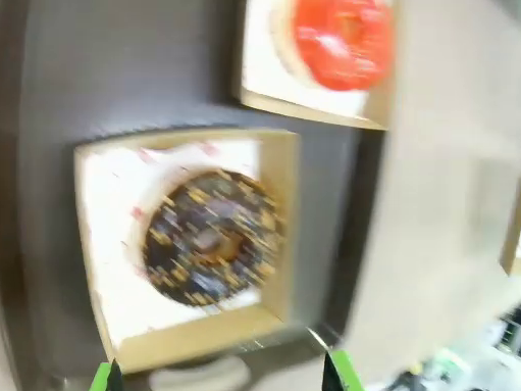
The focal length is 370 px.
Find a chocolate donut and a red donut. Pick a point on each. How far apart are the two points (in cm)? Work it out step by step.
Chocolate donut: at (212, 240), depth ≈ 22.9 cm
Red donut: at (342, 32), depth ≈ 21.5 cm
Gap in the image plane ≈ 16.7 cm
Depth gap = 22.9 − 21.5 = 1.4 cm
Distance = √(gap in the image plane² + depth gap²) = √(16.7² + 1.4²) = 16.8 cm
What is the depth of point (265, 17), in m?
0.22
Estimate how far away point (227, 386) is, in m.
0.30
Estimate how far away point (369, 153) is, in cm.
29.3
